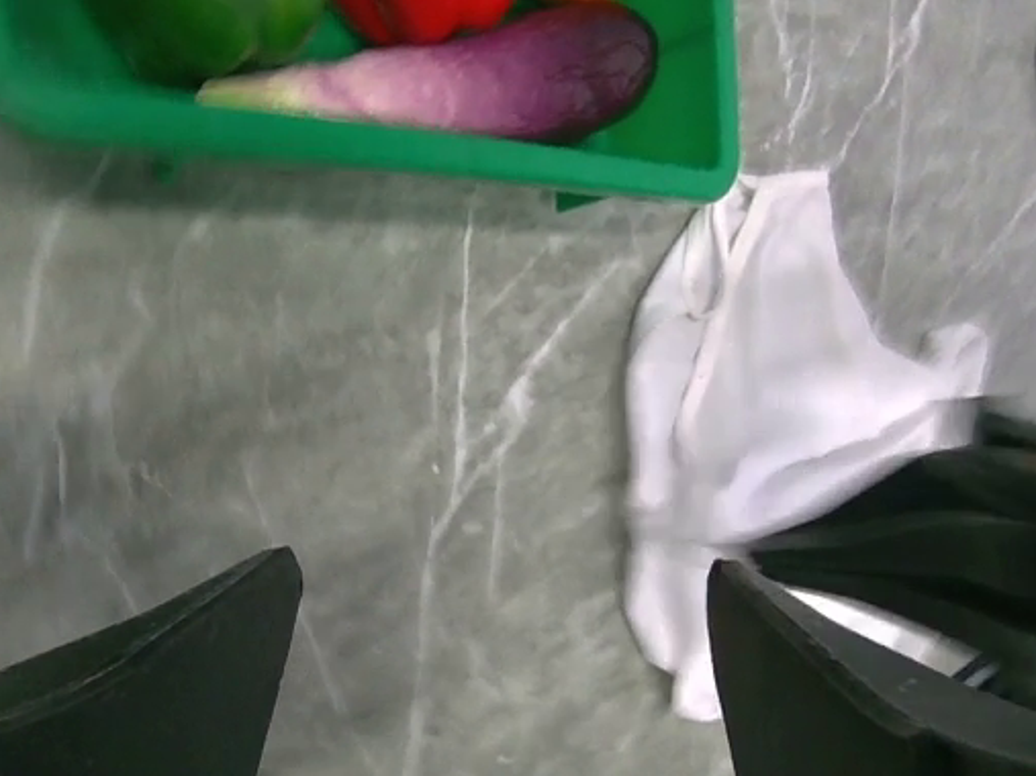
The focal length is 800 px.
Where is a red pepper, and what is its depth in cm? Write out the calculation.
Position in the image: (391, 13)
Opposite edges: (342, 14), (505, 14)
Span in pixels = 505 - 342 = 163 px
True span ≈ 5.2 cm
Distance from the camera = focal length × true span / span in pixels = 800 × 5.2 / 163 = 25.5 cm
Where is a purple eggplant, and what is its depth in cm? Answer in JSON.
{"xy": [558, 74], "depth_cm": 26.9}
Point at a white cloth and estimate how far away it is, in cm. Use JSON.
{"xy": [771, 403], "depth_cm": 40.9}
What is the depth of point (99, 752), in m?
0.083
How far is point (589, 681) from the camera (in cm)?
35.6
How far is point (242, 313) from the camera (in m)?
0.255
